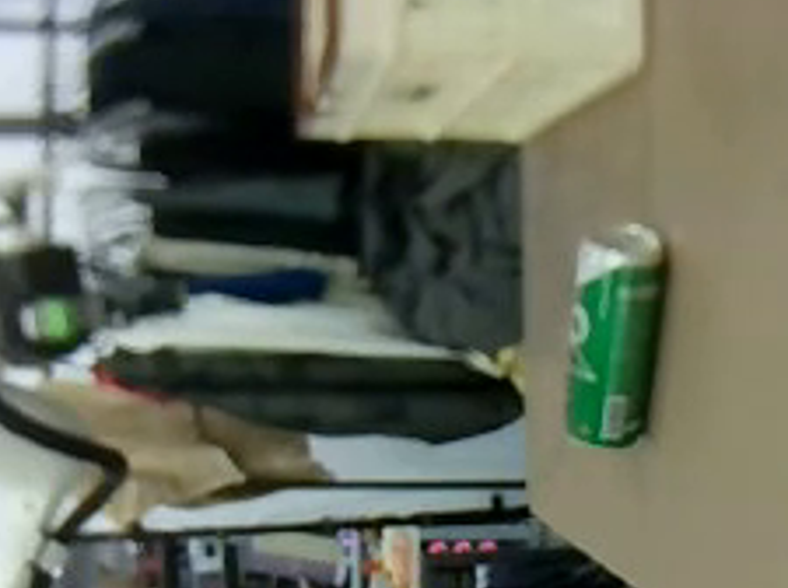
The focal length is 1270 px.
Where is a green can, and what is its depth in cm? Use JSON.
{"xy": [618, 264], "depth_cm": 76.0}
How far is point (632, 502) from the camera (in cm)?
85.5
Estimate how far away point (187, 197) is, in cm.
202.1
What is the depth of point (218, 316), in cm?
205.1
